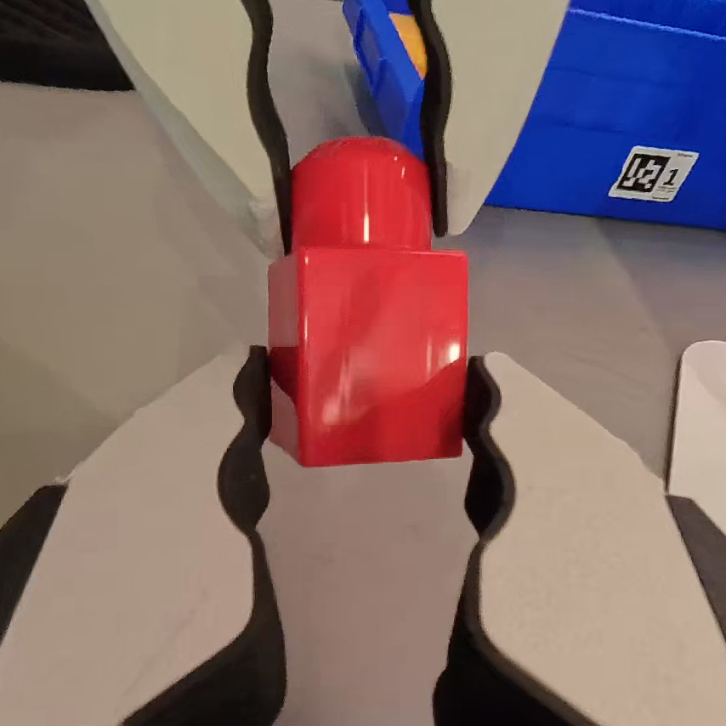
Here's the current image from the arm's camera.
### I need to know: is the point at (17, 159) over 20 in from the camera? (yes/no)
no

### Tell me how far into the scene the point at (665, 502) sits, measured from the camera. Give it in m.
0.089 m

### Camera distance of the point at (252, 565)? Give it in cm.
7.8 cm

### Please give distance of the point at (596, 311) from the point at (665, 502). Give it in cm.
25.5 cm

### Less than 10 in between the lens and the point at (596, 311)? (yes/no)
no

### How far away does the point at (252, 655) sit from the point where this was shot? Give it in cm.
6.8 cm

